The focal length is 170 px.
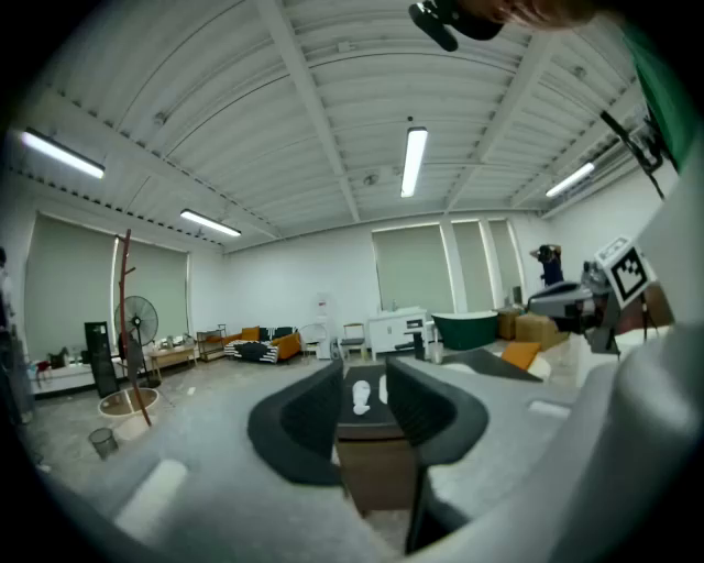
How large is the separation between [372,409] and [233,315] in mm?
4527

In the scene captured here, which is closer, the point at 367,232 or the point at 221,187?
the point at 221,187

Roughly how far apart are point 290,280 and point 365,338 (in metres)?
2.036

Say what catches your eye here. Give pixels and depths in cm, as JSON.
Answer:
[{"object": "bottle", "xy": [362, 399], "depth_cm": 52.2}]

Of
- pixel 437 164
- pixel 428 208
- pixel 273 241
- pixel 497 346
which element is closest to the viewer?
pixel 437 164

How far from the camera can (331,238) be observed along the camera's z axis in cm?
357.2

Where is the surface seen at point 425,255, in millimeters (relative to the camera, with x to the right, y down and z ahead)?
(1390, -484, 3400)

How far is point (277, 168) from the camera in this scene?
1.790 meters

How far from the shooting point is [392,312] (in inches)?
119.61

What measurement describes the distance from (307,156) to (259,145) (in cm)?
58.2

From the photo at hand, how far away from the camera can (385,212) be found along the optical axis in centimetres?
322.9

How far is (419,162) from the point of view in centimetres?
157.6

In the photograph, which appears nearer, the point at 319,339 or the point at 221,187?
the point at 221,187

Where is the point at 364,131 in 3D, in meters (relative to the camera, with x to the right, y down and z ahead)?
(0.048, -1.608, 1.460)

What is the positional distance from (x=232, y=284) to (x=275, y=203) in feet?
8.528

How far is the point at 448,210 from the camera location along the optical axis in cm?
308.7

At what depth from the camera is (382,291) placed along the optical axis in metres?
3.408

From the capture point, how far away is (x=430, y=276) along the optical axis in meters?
3.344
